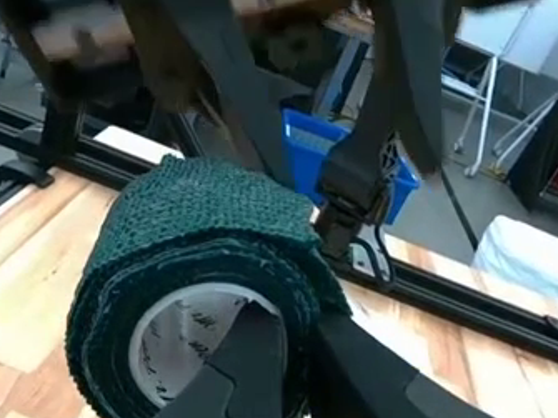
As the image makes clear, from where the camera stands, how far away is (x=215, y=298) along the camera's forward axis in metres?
0.098

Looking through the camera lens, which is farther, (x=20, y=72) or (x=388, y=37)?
(x=20, y=72)

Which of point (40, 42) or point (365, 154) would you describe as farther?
point (365, 154)

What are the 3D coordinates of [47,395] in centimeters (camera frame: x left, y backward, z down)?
(16.9, -37.8, 13.6)

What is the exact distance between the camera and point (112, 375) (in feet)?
0.328

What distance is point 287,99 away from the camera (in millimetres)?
3178

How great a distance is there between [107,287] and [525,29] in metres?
5.022

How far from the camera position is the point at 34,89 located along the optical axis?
2.907 meters

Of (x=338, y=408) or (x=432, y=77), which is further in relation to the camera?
(x=432, y=77)

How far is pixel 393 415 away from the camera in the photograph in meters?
0.063

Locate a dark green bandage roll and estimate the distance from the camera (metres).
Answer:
(192, 287), 0.097 metres

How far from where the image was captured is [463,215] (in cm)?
358.8

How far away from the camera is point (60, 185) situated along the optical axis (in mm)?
626

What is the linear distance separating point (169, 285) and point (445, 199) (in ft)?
12.648

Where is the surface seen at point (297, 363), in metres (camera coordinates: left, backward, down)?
(-0.003, -0.097, 0.028)

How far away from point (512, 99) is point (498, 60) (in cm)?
36.1

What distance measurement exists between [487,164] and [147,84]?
16.142 ft

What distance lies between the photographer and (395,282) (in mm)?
689
